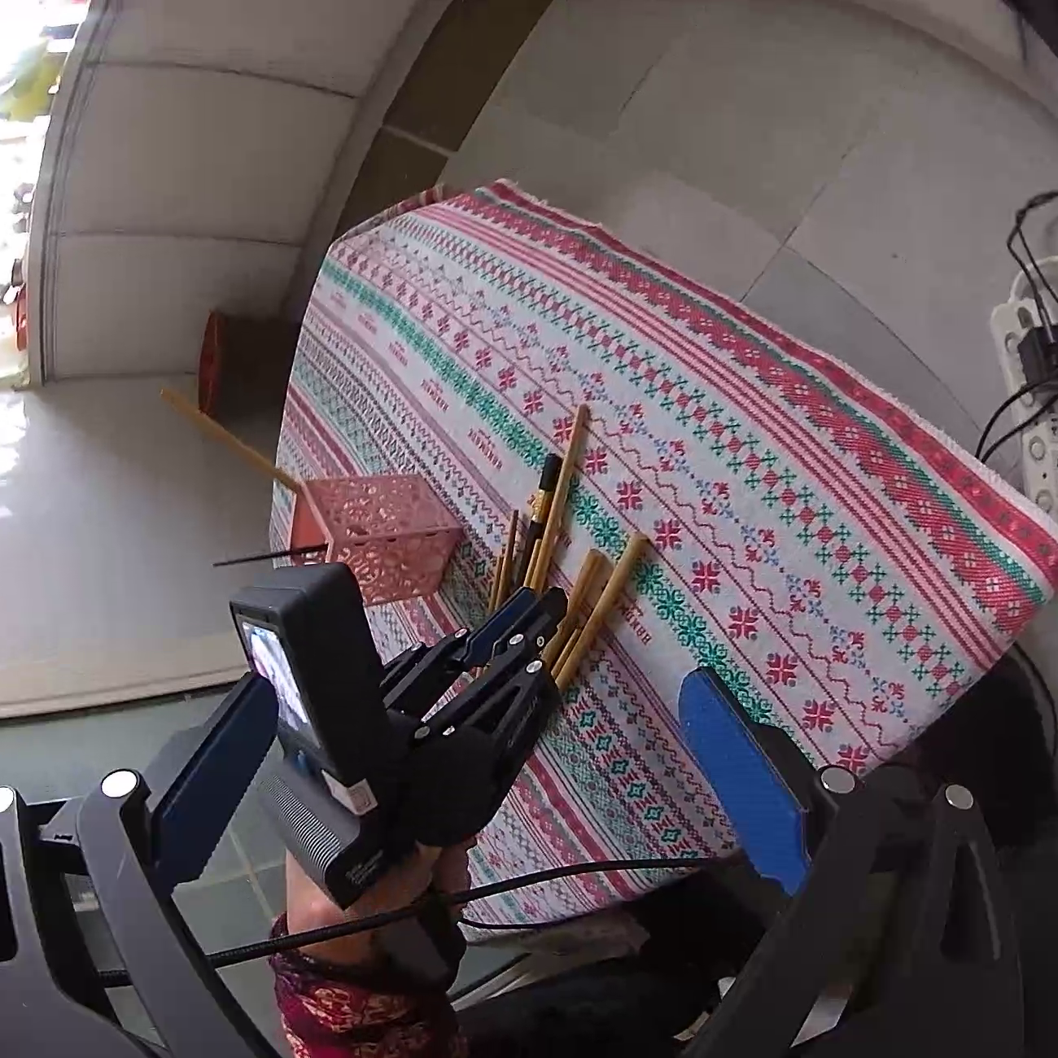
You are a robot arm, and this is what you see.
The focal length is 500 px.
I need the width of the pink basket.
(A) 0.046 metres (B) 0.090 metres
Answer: B
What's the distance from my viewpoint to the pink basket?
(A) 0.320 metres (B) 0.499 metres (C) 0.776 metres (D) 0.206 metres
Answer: A
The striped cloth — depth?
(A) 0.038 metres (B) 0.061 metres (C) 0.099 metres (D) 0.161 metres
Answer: D
